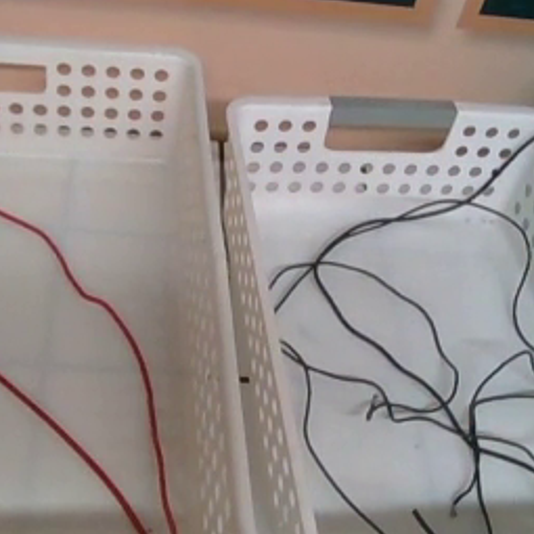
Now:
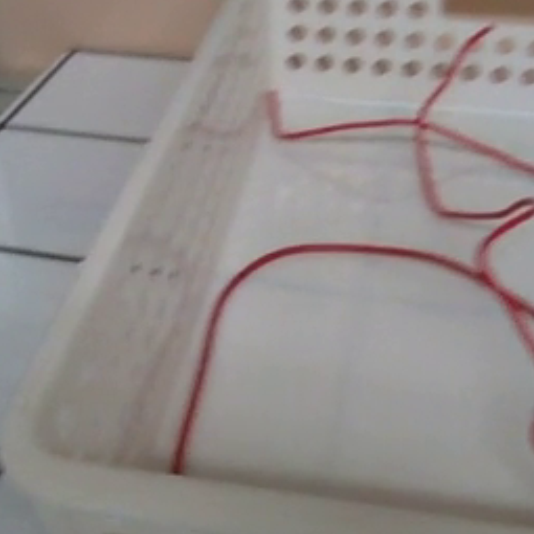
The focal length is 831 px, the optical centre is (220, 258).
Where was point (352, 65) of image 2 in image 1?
out of view
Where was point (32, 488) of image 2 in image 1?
out of view
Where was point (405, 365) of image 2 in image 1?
out of view
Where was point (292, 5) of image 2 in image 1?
out of view
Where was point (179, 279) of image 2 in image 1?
out of view
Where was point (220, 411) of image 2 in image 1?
out of view
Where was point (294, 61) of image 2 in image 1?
out of view
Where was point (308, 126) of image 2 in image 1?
out of view
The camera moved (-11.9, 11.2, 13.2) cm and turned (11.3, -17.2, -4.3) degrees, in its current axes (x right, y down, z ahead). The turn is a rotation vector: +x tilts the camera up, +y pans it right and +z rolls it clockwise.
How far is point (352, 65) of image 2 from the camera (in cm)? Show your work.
Match in image 1: out of view, so can't triangulate
Estimated depth ≈ 43.1 cm
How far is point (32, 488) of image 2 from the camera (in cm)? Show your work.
Match in image 1: out of view, so can't triangulate
Estimated depth ≈ 15.1 cm
